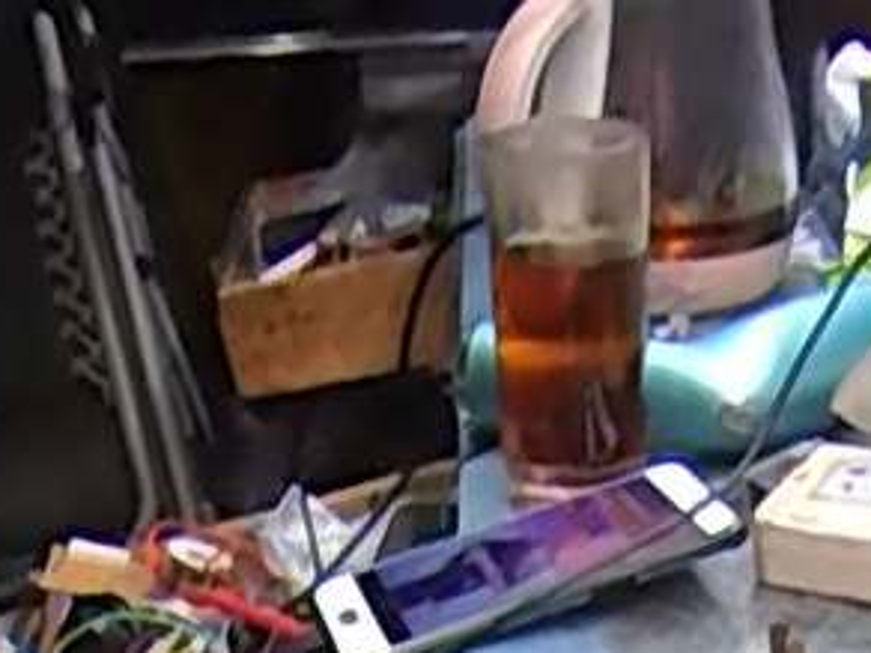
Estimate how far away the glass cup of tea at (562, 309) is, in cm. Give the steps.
Opposite edges: (545, 117), (576, 495)
Physical size: about 15.4 cm
Size in the image = sqrt((576 - 545)^2 + (495 - 117)^2) = 379 px
Focal length: about 1840 px
Distance from the camera = focal length * physical size / size in the image = 1840 * 15.4 / 379 = 74.8 cm
